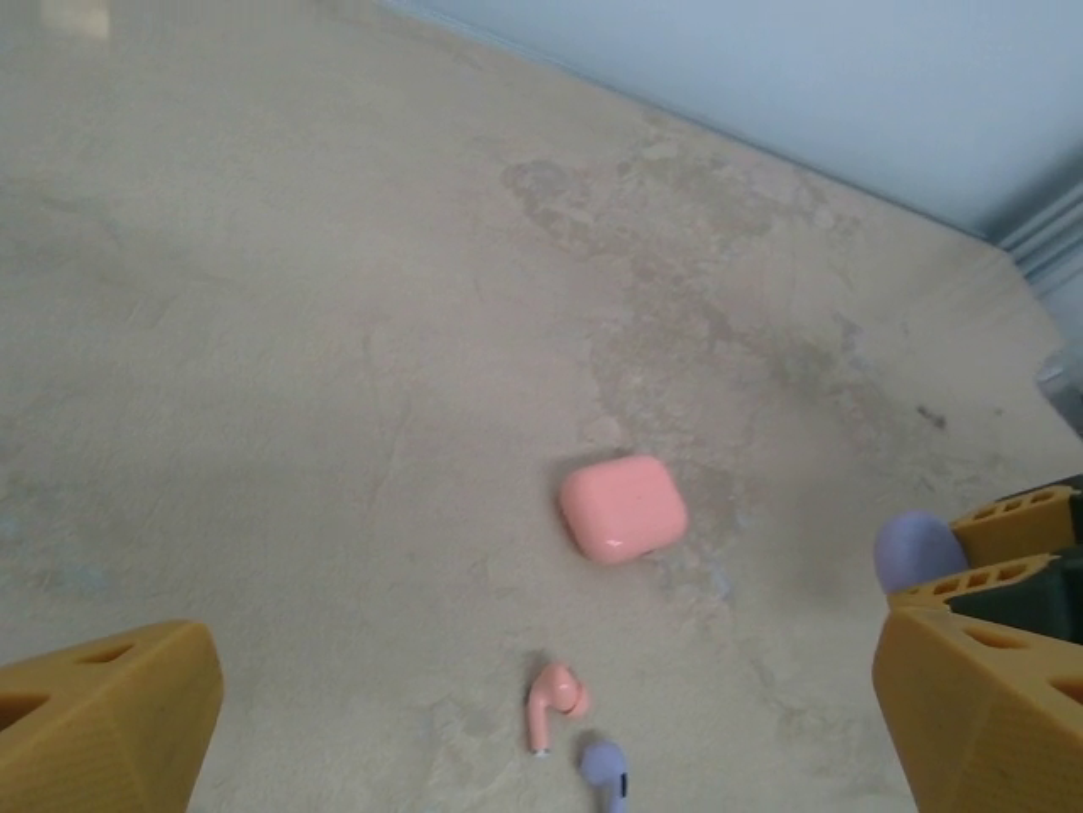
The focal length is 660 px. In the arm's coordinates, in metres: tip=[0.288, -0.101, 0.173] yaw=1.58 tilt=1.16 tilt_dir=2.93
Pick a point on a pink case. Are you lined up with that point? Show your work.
Pink case: pixel (621, 507)
Where the gripper would land if lowered vertically: (318, 780)
Offset right in the image ~ 0.104 m
Offset up in the image ~ 0.110 m
Image right, in the arm's axes = (cos(yaw), sin(yaw)) = (cos(1.58), sin(1.58)) = (-0.009, 1.000)
Image up, in the arm's axes = (-sin(yaw), cos(yaw)) = (-1.000, -0.009)
Move = offset right * image right + offset up * image up = 0.104 * (-0.009, 1.000) + 0.110 * (-1.000, -0.009) = (-0.111, 0.103) m
New position = tip + move = (0.288, -0.101) + (-0.111, 0.103) = (0.177, 0.002) m
Length of the move = sqrt((-0.111)**2 + 0.103**2) = 0.151 m
Lined up (within 0.02 m)? 0.151 >= 0.02, so no
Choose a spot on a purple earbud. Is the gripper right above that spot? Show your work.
Purple earbud: pixel (603, 766)
Where the gripper would land if lowered vertically: (318, 780)
Offset right in the image ~ 0.099 m
Offset up in the image ~ 0.010 m
Image right, in the arm's axes = (cos(yaw), sin(yaw)) = (cos(1.58), sin(1.58)) = (-0.009, 1.000)
Image up, in the arm's axes = (-sin(yaw), cos(yaw)) = (-1.000, -0.009)
Move = offset right * image right + offset up * image up = 0.099 * (-0.009, 1.000) + 0.010 * (-1.000, -0.009) = (-0.011, 0.099) m
New position = tip + move = (0.288, -0.101) + (-0.011, 0.099) = (0.277, -0.002) m
Length of the move = sqrt((-0.011)**2 + 0.099**2) = 0.100 m
Lined up (within 0.02 m)? 0.100 >= 0.02, so no
